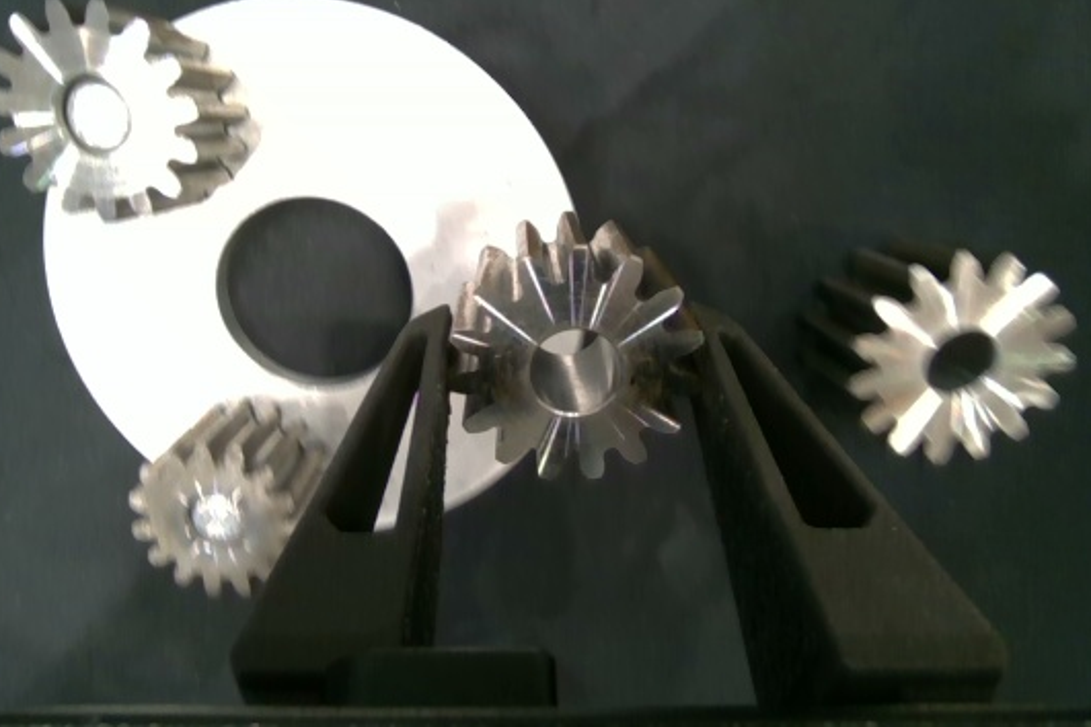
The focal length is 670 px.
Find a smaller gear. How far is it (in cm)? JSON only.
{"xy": [954, 354], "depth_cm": 14.8}
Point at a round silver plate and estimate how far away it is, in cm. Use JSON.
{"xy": [397, 132], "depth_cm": 15.7}
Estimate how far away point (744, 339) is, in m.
0.104
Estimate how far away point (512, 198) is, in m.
0.160
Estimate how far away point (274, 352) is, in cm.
18.0
